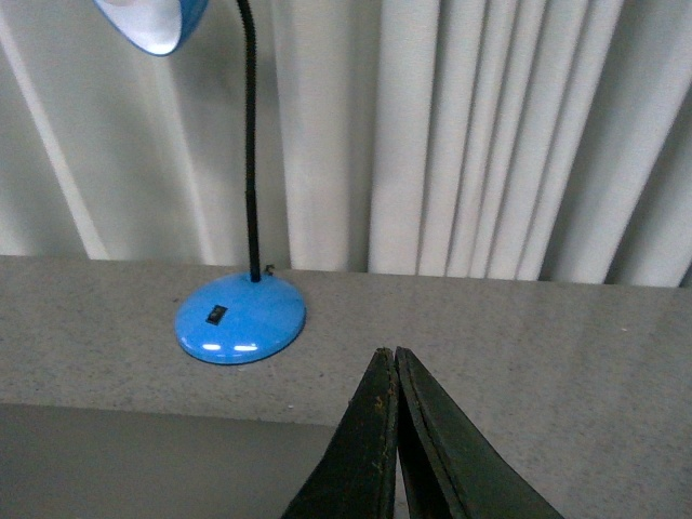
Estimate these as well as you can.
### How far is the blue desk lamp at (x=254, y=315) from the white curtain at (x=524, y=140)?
Approximately 32.9 centimetres.

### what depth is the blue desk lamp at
Approximately 44.4 centimetres.

